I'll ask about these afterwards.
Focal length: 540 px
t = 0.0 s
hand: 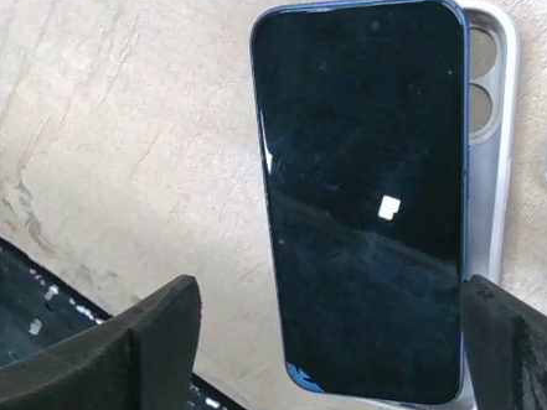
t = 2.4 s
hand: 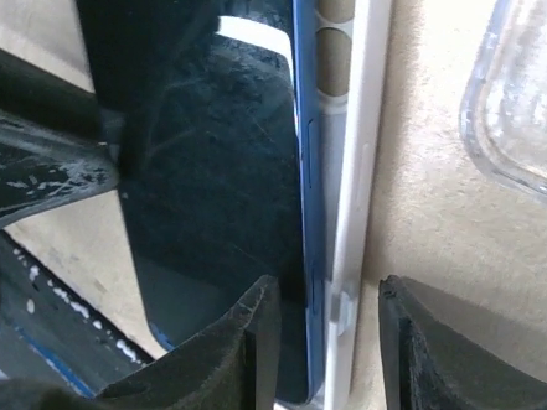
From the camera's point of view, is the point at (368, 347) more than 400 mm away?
No
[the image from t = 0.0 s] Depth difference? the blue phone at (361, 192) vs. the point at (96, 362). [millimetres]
Around 93 mm, I think.
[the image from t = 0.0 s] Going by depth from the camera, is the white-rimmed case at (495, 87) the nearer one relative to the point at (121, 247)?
Yes
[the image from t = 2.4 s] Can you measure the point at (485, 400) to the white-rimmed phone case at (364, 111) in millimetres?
About 76 mm.
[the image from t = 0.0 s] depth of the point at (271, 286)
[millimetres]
About 236 mm from the camera.
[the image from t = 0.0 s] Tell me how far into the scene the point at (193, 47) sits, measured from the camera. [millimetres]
Somewhere near 227 mm.
